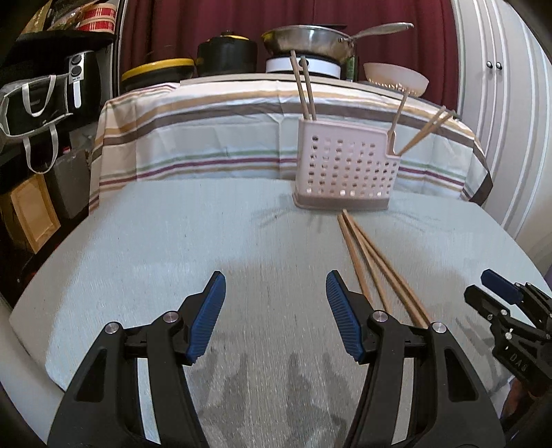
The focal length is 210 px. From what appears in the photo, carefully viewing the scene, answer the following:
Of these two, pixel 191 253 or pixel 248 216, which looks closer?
pixel 191 253

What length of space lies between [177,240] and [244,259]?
103 millimetres

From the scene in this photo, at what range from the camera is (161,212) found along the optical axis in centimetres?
33.1

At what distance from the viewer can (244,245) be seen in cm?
27.1

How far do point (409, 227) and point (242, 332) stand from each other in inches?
12.31

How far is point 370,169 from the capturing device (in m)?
0.323

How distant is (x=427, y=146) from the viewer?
0.470 meters

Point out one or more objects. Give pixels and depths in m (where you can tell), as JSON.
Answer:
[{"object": "pan", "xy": [310, 38]}, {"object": "grey-clothed table", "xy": [173, 248], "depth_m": 0.257}, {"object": "striped-cloth table", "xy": [224, 131], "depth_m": 0.494}, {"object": "white bowl", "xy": [396, 78], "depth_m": 0.451}, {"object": "pale pink perforated utensil holder", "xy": [344, 165], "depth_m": 0.318}]

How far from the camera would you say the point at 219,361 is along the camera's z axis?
0.473 feet

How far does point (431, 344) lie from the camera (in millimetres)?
54

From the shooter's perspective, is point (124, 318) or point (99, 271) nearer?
point (124, 318)

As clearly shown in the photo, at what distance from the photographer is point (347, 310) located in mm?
84

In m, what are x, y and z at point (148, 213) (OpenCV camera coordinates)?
(-0.227, -0.017, 0.329)

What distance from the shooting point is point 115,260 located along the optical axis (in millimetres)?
226

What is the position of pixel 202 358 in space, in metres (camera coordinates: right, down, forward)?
(-0.062, 0.113, 0.145)

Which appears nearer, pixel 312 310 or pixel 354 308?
pixel 354 308

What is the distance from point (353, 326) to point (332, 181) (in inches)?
11.34

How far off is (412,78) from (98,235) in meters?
0.856
